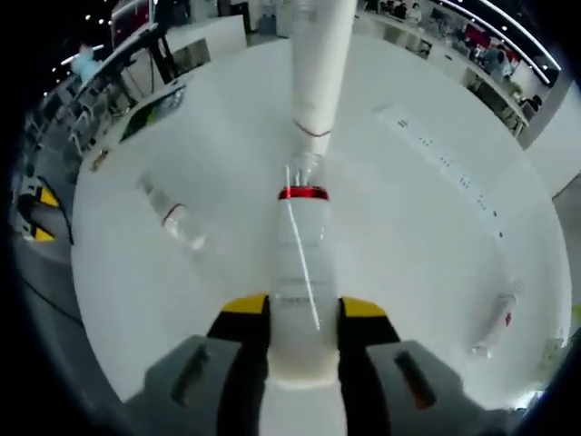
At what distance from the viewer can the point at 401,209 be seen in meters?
0.176

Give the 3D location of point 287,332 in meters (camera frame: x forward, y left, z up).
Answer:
(0.084, 0.008, -0.062)

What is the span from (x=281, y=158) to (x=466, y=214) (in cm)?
23.9

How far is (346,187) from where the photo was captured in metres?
0.184

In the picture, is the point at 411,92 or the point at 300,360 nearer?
the point at 300,360

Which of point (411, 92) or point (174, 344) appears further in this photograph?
point (411, 92)

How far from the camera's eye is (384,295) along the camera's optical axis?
0.467 feet

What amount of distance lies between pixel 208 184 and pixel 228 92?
0.193m

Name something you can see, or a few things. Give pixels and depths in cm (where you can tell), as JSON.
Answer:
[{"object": "tall white tube", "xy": [315, 73], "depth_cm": 11.0}, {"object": "white bottle", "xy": [300, 263], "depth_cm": 9.8}, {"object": "clear bottle", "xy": [177, 218]}, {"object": "white table", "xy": [408, 227], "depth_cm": 16.8}]

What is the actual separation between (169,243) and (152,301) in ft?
0.210

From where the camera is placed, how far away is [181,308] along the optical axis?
0.430ft

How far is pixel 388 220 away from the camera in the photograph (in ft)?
0.560

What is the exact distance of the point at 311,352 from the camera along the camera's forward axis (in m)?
0.079

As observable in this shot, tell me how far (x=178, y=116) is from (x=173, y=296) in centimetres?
27.3

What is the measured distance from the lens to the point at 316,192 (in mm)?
116

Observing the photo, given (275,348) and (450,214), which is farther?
(450,214)

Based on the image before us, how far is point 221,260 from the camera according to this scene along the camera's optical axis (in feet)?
0.498

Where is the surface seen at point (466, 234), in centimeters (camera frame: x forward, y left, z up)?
(16.6, -19.6, -2.7)
